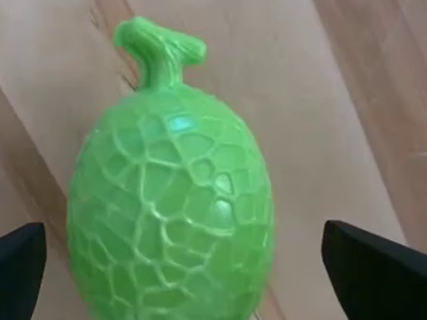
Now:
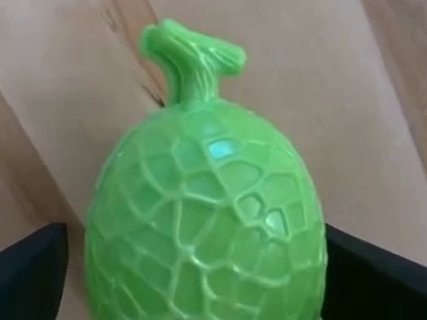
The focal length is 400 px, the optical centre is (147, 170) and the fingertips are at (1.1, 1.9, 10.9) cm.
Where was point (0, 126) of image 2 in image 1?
out of view
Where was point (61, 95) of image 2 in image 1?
[51, 84]
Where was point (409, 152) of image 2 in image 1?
[358, 136]
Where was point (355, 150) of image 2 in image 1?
[311, 133]
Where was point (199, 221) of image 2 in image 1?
[159, 181]
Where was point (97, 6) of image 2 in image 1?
[82, 6]
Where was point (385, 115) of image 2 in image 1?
[337, 103]
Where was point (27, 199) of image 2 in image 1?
[20, 178]
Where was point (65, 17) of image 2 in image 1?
[53, 15]
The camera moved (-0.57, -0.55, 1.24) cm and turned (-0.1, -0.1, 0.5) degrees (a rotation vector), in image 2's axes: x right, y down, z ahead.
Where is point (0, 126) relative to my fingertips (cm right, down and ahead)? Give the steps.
Same point in image 1: out of view, so can't triangulate
Depth by eye ≈ 10.3 cm
Right of the camera = (x − centre x) × depth / focal length = (0 − 147) × 10.3 / 400 = -3.8 cm
Down from the camera = (y − centre y) × depth / focal length = (126 − 170) × 10.3 / 400 = -1.1 cm
Offset = (right, down, depth) − fingertips = (-3.8, -1.1, 10.3) − (1.1, 1.9, 10.9) = (-4.9, -3.0, -0.6) cm
If I closed now, would that point be between the fingertips? no
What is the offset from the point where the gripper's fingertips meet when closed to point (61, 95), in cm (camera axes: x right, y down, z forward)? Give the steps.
Same point in image 1: (51, 84)
Lens distortion: small
Corrected for the turn = (51, 84) rotated by (0.1, 0.1, -0.5) degrees = (51, 84)
Shift in y = 84 − 95 = -11 px
Pixels from centre = 84 − 170 = -86 px
Depth = (focal length × move down − pixels from centre × move ahead) / shift = (400 × (-0.55) − (-86) × 1.24) / (-11) = (-220 − (-106.64)) / (-11) = -113.36 / (-11) = 10.3 cm
Right of the camera = (x − centre x) × depth / focal length = (61 − 147) × 10.3 / 400 = -2.2 cm
Down from the camera = (y − centre y) × depth / focal length = (95 − 170) × 10.3 / 400 = -1.9 cm
Offset = (right, down, depth) − fingertips = (-2.2, -1.9, 10.3) − (1.1, 1.9, 10.9) = (-3.3, -3.8, -0.6) cm
If I closed now, would that point be between the fingertips? no
